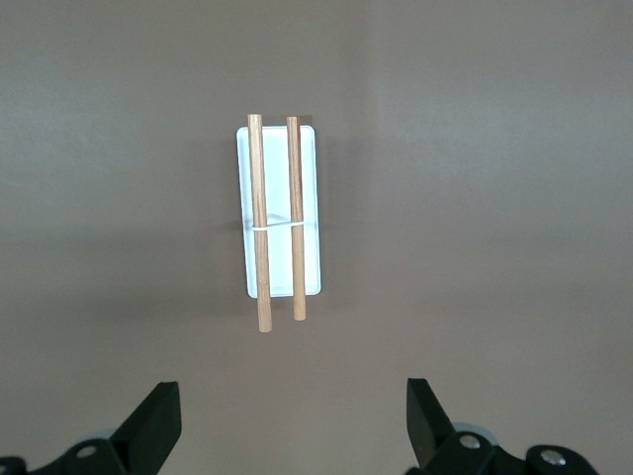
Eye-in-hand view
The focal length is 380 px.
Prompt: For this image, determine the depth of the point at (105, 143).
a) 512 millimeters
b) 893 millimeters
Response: a)

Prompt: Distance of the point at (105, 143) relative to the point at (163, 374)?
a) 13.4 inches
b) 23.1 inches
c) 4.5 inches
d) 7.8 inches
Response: a)

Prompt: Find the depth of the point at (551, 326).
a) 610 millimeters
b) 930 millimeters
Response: a)

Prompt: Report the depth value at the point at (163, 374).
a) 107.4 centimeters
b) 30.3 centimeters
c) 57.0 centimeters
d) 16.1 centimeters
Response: c)

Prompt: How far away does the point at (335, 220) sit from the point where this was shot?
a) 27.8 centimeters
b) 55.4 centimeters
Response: b)

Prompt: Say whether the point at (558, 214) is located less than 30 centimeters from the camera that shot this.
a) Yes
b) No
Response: b)

